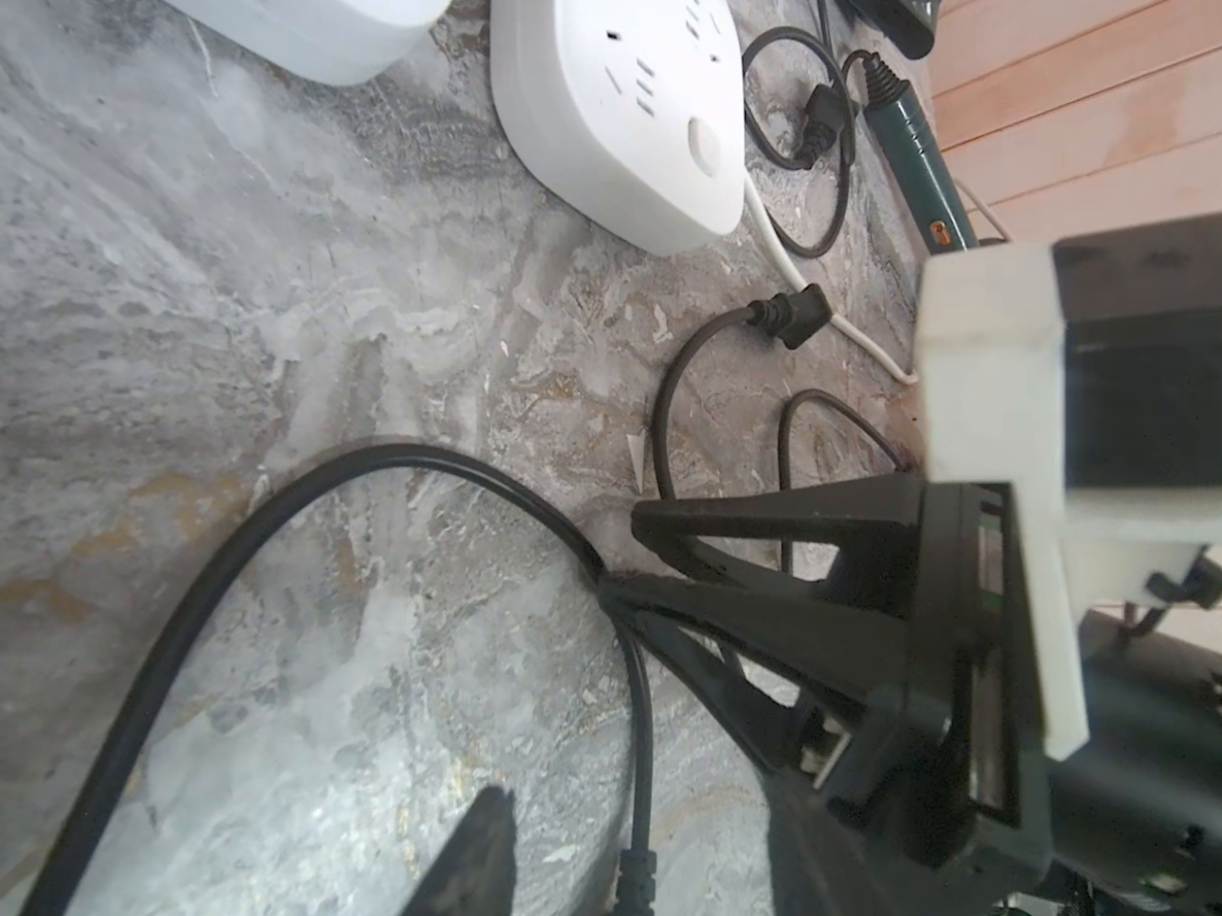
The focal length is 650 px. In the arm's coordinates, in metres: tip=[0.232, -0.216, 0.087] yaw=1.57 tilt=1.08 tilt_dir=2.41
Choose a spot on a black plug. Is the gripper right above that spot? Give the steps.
Black plug: pixel (626, 912)
Going straight down, the gripper lands at: (381, 748)
Offset right in the picture ≈ 0.074 m
Offset up in the picture ≈ -0.049 m
Picture right, in the arm's axes = (cos(yaw), sin(yaw)) = (cos(1.57), sin(1.57)) = (0.001, 1.000)
Picture up, in the arm's axes = (-sin(yaw), cos(yaw)) = (-1.000, 0.001)
Move = offset right * picture right + offset up * picture up = 0.074 * (0.001, 1.000) + (-0.049) * (-1.000, 0.001) = (0.049, 0.074) m
Goal = tip + move = (0.232, -0.216) + (0.049, 0.074) = (0.281, -0.142) m
Length of the move = sqrt(0.049^2 + 0.074^2) = 0.089 m
Lined up (within 0.02 m)? 0.089 >= 0.02, so no
